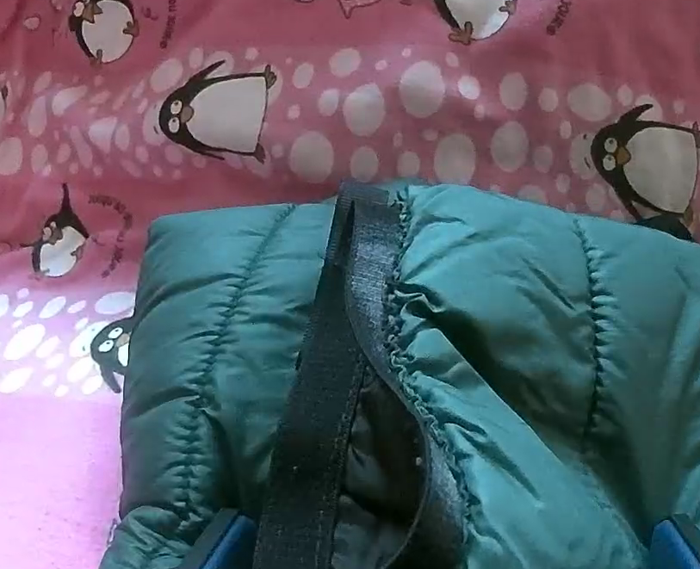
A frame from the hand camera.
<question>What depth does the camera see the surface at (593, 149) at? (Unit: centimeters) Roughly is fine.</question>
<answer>Approx. 21 cm.</answer>
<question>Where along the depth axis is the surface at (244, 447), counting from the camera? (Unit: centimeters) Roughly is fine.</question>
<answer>Approx. 10 cm.</answer>
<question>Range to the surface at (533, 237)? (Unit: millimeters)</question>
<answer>Approx. 112 mm.</answer>
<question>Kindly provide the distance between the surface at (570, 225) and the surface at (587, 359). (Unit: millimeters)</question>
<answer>Approx. 36 mm.</answer>
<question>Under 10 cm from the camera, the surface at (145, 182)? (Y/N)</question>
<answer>N.</answer>
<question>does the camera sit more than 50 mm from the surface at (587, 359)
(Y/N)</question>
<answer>Y.</answer>
